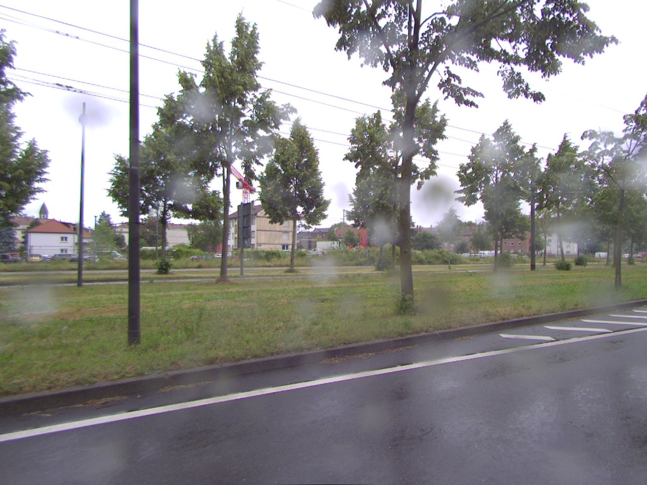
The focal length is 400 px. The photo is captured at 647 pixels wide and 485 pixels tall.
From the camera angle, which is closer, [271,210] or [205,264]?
[271,210]

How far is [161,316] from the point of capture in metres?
8.70

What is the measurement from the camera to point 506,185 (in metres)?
27.7

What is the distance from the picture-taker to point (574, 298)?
10.7m

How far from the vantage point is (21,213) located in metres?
22.3

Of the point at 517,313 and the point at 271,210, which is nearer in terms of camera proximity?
the point at 517,313

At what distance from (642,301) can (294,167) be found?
26153mm

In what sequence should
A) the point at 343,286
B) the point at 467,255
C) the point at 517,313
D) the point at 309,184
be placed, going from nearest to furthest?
the point at 517,313
the point at 343,286
the point at 309,184
the point at 467,255

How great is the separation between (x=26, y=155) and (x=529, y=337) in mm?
25889

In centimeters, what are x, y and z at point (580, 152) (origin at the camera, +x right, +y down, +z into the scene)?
(925, -311, 1423)

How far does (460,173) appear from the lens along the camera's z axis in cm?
2865

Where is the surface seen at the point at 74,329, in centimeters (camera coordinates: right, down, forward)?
(-445, 149, 716)

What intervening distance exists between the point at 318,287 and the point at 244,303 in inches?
198

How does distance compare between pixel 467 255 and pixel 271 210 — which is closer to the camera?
pixel 271 210

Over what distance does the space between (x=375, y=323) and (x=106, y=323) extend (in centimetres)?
527

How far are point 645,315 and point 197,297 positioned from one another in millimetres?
11783

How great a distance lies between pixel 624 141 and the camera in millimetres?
13073

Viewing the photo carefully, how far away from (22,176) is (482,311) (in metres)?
24.7

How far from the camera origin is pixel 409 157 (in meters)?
8.19

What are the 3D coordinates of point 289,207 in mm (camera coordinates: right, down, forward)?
(-2816, -2808, 33052)

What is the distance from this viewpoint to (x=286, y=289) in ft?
46.5

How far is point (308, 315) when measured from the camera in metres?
8.63

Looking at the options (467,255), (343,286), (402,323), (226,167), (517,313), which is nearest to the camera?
(402,323)
